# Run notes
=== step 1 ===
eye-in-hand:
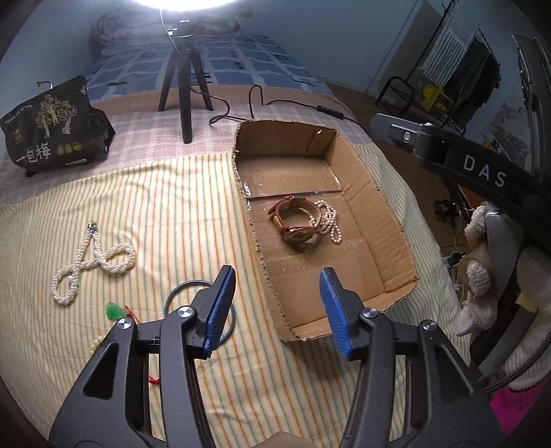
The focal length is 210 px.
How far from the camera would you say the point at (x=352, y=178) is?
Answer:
Somewhere near 30 cm.
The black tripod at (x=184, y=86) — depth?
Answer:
Approximately 26 cm.
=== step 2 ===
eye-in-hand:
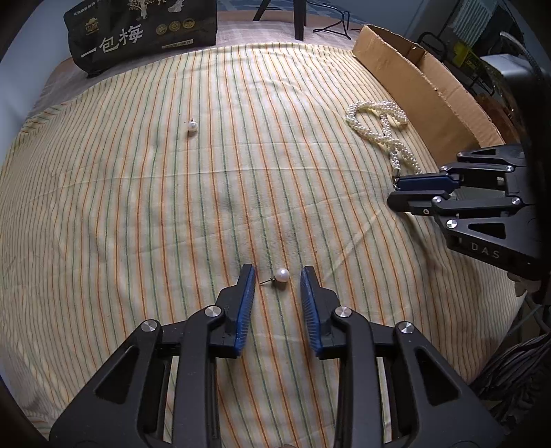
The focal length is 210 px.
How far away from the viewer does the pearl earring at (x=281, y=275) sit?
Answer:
That's 12 cm.
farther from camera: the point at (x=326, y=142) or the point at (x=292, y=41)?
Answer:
My answer is the point at (x=292, y=41).
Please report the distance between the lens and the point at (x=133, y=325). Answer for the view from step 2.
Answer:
The depth is 10 cm.
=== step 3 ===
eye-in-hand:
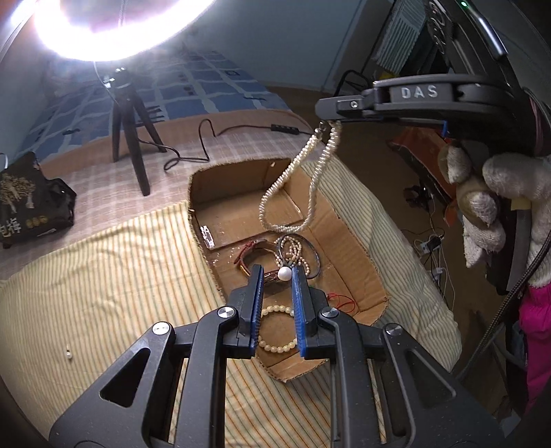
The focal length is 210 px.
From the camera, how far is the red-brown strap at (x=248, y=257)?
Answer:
It's roughly 27 cm from the lens.
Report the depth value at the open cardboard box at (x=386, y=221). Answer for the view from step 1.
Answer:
Looks like 25 cm.
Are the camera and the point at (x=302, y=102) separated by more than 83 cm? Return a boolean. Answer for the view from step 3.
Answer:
True
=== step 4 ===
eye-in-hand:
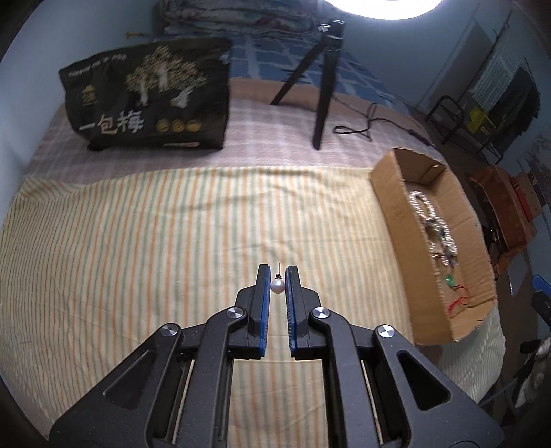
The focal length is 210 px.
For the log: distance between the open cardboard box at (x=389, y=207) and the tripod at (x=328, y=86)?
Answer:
The distance is about 19 cm.
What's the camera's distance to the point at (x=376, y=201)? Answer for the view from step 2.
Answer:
Roughly 15 cm.
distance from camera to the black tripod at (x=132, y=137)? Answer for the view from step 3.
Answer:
25 cm from the camera.
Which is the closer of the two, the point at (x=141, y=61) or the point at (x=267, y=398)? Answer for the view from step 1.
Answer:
It looks like the point at (x=267, y=398) is nearer.
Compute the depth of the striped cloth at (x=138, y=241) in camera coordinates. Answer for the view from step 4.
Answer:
18 cm, roughly.
